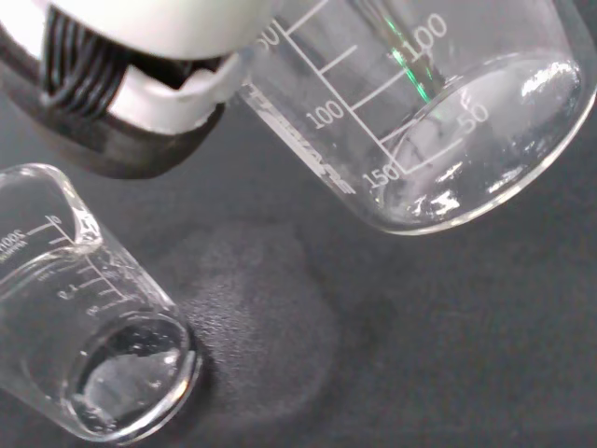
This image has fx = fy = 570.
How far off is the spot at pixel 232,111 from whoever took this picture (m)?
0.370 metres
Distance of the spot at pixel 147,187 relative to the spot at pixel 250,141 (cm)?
6.7 centimetres
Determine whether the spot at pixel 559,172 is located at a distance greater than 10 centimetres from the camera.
Yes
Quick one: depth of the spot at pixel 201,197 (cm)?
32.0 centimetres
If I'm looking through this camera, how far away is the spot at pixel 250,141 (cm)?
34.2 centimetres
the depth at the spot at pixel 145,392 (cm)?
22.9 centimetres
